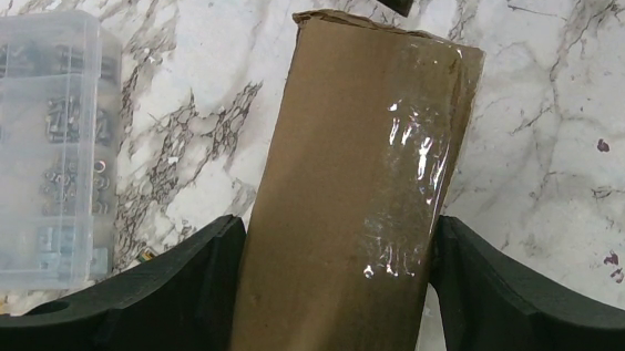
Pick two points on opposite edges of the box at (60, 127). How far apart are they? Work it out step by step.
True span ≈ 20.0 cm
Edges: (60, 12), (60, 288)
Span in the image = 288 − 12 = 276 px
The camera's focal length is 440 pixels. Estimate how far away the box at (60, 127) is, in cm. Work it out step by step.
Distance from the camera = focal length × true span / span in the image = 440 × 20.0 / 276 = 31.9 cm
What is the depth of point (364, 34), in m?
0.146
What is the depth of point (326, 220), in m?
0.134
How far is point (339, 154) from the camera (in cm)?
13.8
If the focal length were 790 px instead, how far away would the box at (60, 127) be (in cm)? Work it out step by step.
Distance from the camera = focal length × true span / span in the image = 790 × 20.0 / 276 = 57.2 cm
